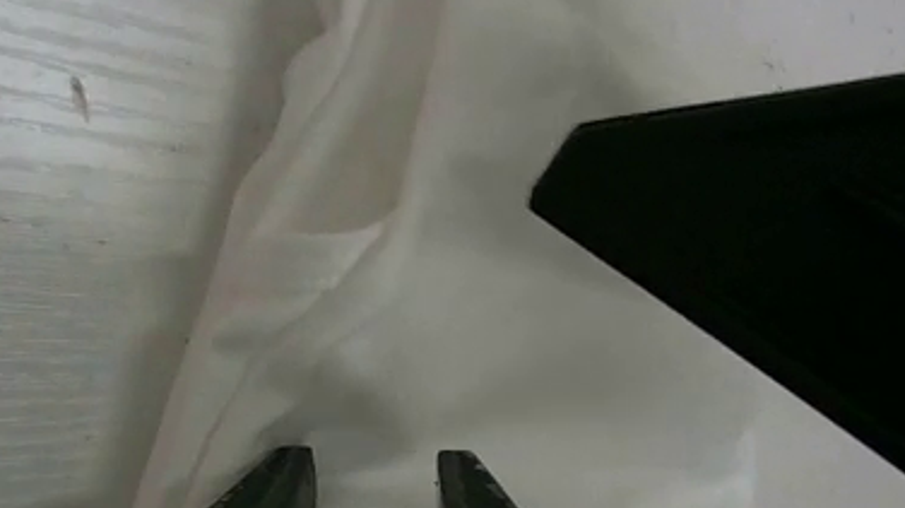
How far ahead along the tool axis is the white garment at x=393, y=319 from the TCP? 1.1 in
